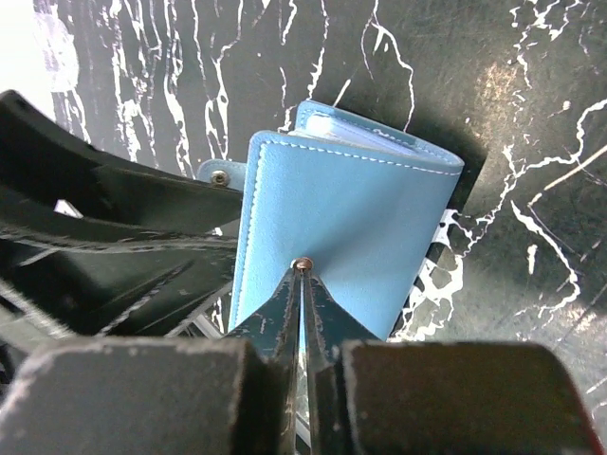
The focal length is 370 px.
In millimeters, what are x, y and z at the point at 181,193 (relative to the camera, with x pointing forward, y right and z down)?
(193, -65, -20)

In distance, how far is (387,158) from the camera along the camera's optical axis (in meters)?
0.126

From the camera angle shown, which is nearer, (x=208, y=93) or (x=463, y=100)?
(x=463, y=100)

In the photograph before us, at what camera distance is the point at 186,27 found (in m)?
0.235

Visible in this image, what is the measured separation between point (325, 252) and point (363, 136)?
5.1cm

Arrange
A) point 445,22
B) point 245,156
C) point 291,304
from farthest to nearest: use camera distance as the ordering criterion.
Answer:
point 245,156, point 445,22, point 291,304

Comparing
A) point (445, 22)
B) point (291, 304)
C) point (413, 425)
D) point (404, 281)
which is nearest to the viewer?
point (413, 425)

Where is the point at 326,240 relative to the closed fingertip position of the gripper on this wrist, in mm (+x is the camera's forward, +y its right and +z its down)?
(-11, 9, -16)

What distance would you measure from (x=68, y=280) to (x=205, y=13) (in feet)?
0.553

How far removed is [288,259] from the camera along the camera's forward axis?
14.1 centimetres

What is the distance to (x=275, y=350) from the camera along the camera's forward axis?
7.3 cm

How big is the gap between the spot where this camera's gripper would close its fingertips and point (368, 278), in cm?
2.7

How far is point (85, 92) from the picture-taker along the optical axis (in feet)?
1.285

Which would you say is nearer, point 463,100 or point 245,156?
point 463,100

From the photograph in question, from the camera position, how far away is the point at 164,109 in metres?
0.285

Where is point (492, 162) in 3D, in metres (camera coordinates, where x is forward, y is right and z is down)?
(0.131, 0.066, -0.025)

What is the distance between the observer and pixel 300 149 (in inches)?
4.86

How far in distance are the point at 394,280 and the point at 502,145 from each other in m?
0.066

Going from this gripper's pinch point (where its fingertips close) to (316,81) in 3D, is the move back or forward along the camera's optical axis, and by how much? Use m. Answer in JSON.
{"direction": "forward", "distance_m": 0.026}

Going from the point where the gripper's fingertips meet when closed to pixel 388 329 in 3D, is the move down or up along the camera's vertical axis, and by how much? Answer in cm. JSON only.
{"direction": "down", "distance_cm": 2.7}

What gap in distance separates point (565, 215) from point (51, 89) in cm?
57.0

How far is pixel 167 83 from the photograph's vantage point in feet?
0.885

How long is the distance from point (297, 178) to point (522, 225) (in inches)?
3.19

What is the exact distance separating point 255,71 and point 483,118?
0.125 meters

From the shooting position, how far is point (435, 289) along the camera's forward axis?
163 mm

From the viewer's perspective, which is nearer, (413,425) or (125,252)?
(413,425)

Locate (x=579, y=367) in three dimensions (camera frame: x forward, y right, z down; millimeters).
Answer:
(131, 97, 49)
